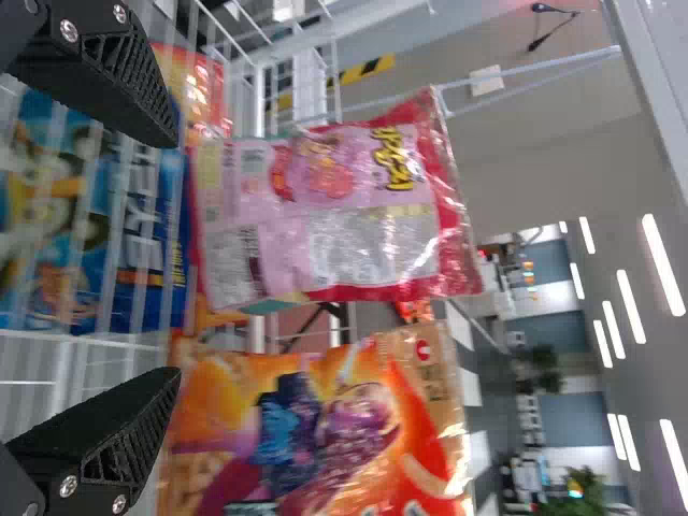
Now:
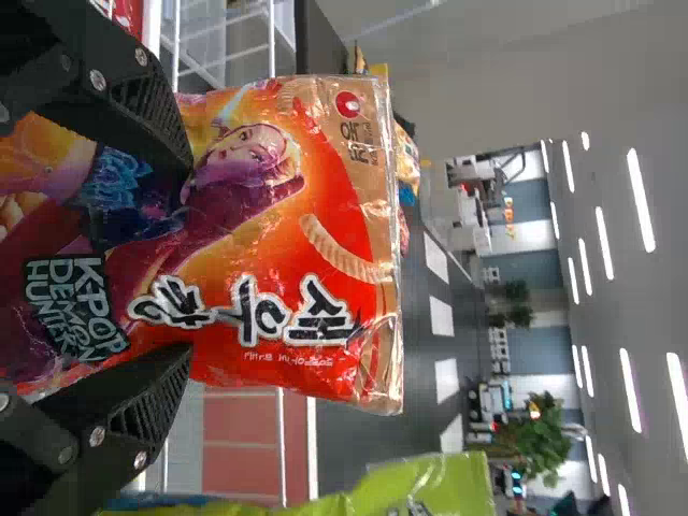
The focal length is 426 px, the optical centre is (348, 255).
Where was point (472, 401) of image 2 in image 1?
[505, 478]
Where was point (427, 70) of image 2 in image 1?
hidden
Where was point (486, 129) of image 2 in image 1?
[502, 214]
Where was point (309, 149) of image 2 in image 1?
[397, 388]
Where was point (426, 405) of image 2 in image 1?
hidden
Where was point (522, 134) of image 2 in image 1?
[537, 217]
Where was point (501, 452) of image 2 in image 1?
out of view
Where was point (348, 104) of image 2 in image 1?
[423, 350]
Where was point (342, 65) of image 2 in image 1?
hidden
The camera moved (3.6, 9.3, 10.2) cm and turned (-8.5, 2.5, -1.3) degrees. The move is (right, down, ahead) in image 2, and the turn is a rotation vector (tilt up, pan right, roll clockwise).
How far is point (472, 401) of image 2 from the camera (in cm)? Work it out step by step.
Same point in image 1: (505, 478)
Lens distortion: small
Corrected for the turn = (505, 478) rotated by (8.5, -2.5, 1.3) degrees = (471, 403)
Shift in y = 403 − 401 = 2 px, too small to triangulate
Depth by eye ≈ 791.2 cm
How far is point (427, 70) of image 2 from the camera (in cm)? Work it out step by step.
Same point in image 1: hidden, so can't triangulate
Depth by eye ≈ 151.4 cm
